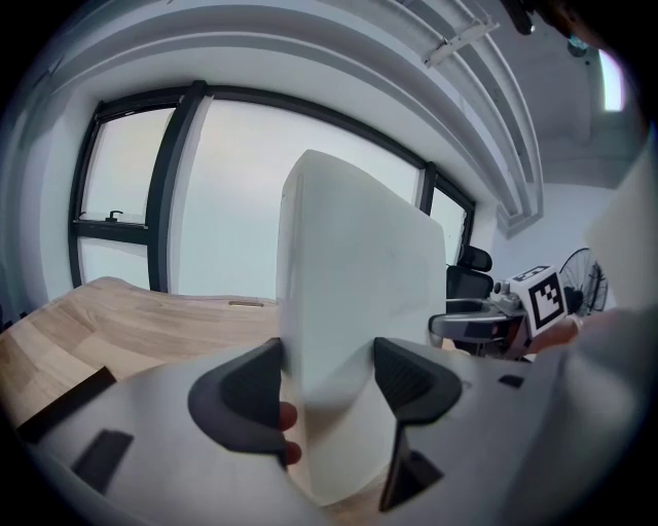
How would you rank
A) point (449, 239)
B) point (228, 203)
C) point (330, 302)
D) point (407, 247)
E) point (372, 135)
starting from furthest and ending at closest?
point (449, 239) → point (372, 135) → point (228, 203) → point (407, 247) → point (330, 302)

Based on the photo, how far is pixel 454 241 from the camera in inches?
53.91

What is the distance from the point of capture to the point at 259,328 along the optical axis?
39.4 cm

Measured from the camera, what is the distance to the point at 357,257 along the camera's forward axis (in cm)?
9.7

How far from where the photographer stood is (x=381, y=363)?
78 millimetres

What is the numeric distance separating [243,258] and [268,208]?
31.6 cm

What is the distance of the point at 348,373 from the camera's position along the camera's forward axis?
0.09 m

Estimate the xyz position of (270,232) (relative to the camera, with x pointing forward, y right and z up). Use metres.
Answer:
(0.833, -0.316, 0.165)

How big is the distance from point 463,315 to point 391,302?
0.12m

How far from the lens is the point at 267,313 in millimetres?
476

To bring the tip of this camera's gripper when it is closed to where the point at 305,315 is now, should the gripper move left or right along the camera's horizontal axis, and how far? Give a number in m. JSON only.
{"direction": "left", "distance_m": 0.019}

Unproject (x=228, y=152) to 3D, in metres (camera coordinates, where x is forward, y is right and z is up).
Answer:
(0.657, -0.536, 0.597)

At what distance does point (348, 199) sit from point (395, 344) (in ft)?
0.30

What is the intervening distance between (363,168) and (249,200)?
73.4 cm

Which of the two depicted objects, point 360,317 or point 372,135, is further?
point 372,135

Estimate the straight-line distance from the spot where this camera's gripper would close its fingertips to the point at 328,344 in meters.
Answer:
0.03

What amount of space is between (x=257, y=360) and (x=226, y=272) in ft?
3.00

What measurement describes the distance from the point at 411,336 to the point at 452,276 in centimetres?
115.8

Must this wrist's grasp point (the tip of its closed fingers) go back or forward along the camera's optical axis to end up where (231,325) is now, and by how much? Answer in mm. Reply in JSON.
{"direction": "forward", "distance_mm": 261}

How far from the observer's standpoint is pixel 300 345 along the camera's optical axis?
7.5cm

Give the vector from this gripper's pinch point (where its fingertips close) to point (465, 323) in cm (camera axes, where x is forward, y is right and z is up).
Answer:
(2.6, 14.8, -1.6)

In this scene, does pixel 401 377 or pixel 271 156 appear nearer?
pixel 401 377

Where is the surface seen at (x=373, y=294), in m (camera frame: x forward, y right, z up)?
(0.101, 0.031, -0.022)

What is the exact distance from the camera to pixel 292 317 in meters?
0.08

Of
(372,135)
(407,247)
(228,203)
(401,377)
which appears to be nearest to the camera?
(401,377)

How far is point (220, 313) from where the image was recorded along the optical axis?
403mm

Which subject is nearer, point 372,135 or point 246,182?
point 246,182
